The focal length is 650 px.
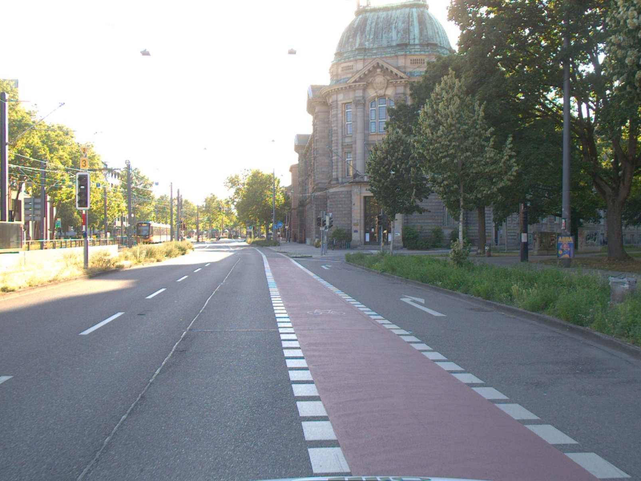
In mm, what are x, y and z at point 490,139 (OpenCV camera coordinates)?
(7595, -4297, 28616)

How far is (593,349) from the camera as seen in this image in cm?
916

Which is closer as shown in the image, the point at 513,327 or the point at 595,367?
the point at 595,367

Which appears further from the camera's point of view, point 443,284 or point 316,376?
point 443,284

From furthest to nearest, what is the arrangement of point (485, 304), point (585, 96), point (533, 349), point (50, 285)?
1. point (585, 96)
2. point (50, 285)
3. point (485, 304)
4. point (533, 349)

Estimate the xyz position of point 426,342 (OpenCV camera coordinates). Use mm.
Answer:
(1569, 1435, 9474)

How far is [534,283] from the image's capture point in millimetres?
16733

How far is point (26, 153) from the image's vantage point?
7833 cm

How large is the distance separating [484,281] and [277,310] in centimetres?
596

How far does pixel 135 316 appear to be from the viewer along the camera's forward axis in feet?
39.4

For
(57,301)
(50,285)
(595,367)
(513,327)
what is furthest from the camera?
(50,285)

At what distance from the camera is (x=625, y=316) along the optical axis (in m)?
10.2

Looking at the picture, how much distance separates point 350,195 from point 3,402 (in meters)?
66.1

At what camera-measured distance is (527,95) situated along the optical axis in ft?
88.7

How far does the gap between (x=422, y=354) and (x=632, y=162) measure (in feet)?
76.7

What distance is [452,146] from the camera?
22812 mm

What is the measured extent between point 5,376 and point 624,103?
404 inches

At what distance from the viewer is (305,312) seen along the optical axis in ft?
42.5

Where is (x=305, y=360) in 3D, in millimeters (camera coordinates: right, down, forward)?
(-174, 1394, 7886)

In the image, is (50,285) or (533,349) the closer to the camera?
(533,349)

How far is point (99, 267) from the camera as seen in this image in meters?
24.9

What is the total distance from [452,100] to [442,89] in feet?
3.38

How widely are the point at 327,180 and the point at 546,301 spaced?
66.4m
